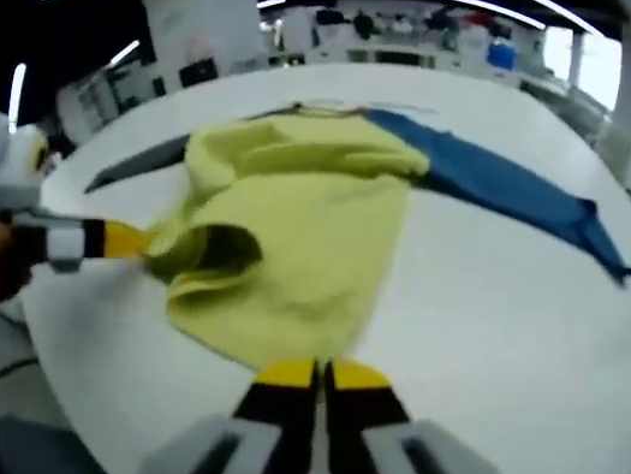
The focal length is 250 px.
Seen from the camera, the spot at (385, 247) lies at a depth of 168mm.
The spot at (424, 384) sits 103mm from the camera.
The depth of the spot at (404, 329) is 127mm.
